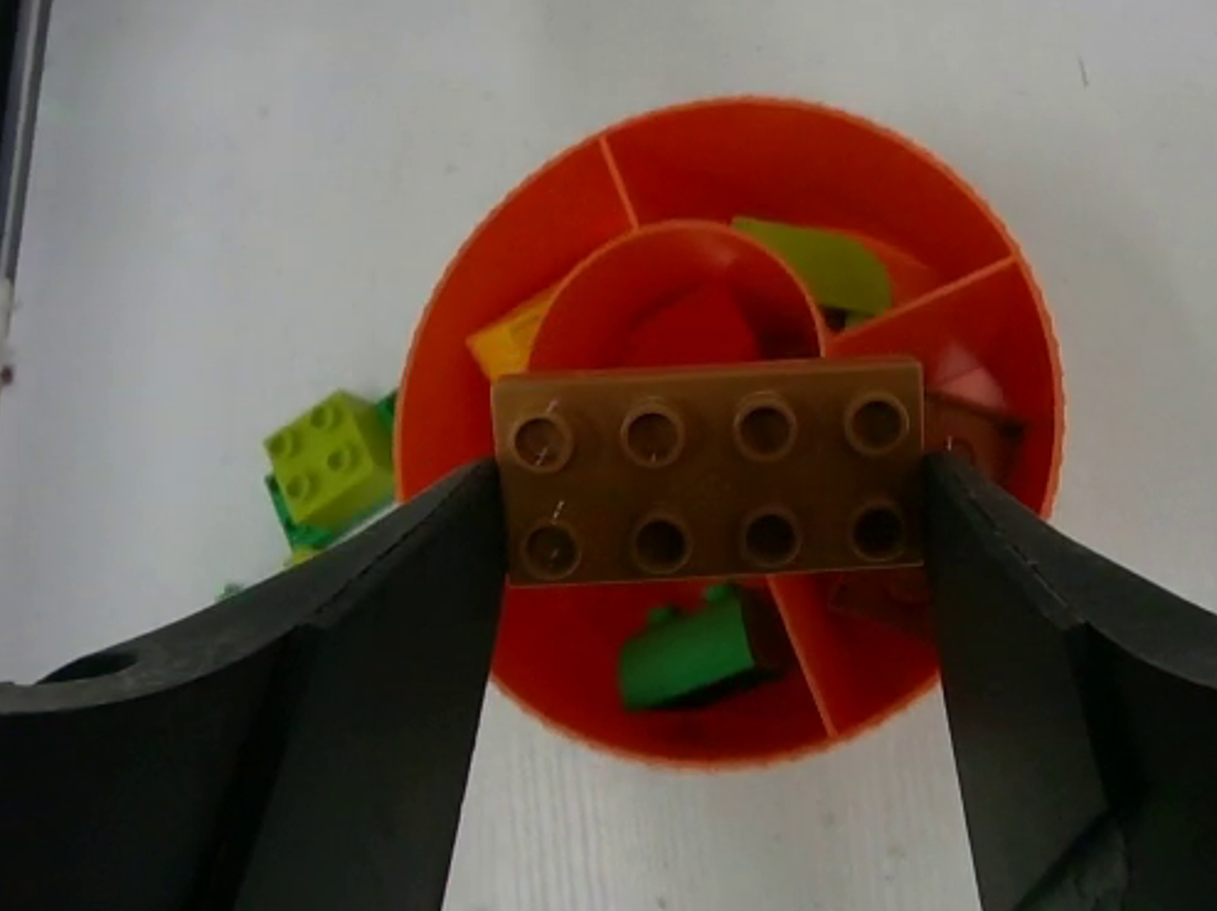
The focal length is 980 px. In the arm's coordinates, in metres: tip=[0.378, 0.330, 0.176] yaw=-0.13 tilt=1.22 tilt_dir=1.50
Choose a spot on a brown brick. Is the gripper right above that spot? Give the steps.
Brown brick: pixel (698, 419)
Spot straight below the gripper: (717, 479)
Error right in the picture ~ 0.000 m
Error up in the picture ~ 0.006 m
Picture right, in the arm's axes = (cos(yaw), sin(yaw)) = (cos(-0.13), sin(-0.13)) = (0.992, -0.130)
Picture up, in the arm's axes = (-sin(yaw), cos(yaw)) = (0.130, 0.992)
Move = error right * picture right + error up * picture up = 0.000 * (0.992, -0.130) + 0.006 * (0.130, 0.992) = (0.001, 0.006) m
Goal = tip + move = (0.378, 0.330) + (0.001, 0.006) = (0.379, 0.336) m
Distance to move = sqrt(0.001**2 + 0.006**2) = 0.006 m
Lined up (within 0.02 m)? 0.006 < 0.02, so yes
